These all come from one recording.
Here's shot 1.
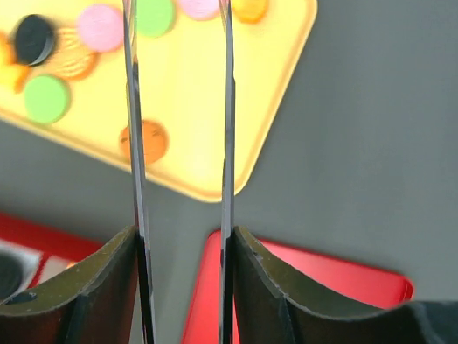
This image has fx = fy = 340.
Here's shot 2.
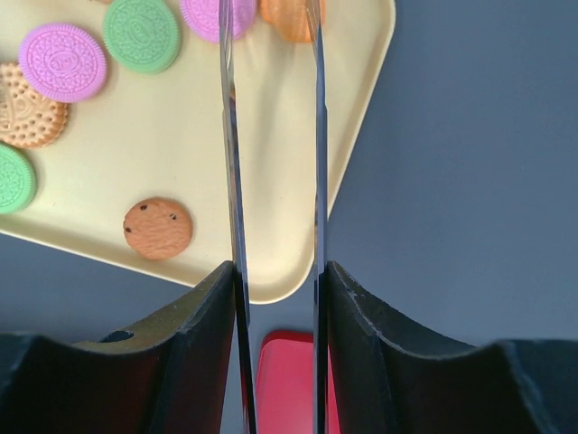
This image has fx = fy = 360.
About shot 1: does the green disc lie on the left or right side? left
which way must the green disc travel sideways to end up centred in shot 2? right
